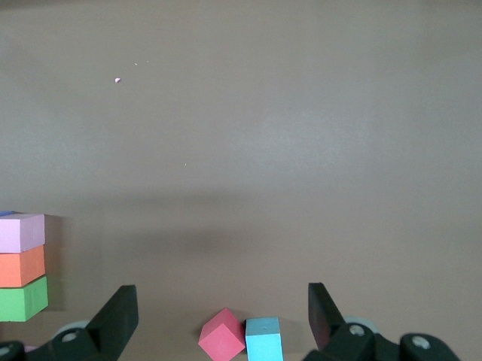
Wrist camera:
**Question:** how far to strafe and how far to raise or lower to aim at the light-blue block at pixel (263, 336)
**Answer:** 0.051 m to the right / 0.250 m down

**Question:** How far in front of the tool tip does the light-blue block at pixel (263, 336) sit along the gripper's pointing direction, ignoring sideways offset?
**Answer:** About 0.316 m

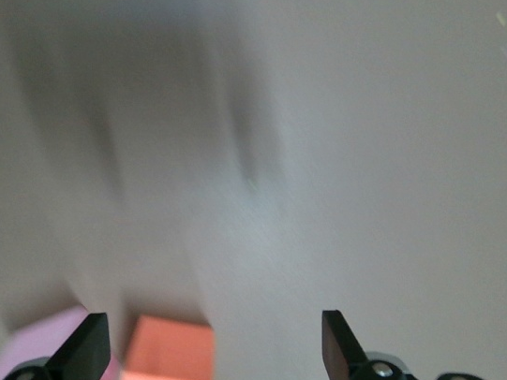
**Question:** how far to strafe and how far to raise or lower to aim at the orange block
**Answer:** 0.038 m to the left / 0.077 m down

**Question:** How far in front of the tool tip does the orange block sit along the gripper's pointing direction, ignoring sideways offset?
**Answer:** About 0.073 m

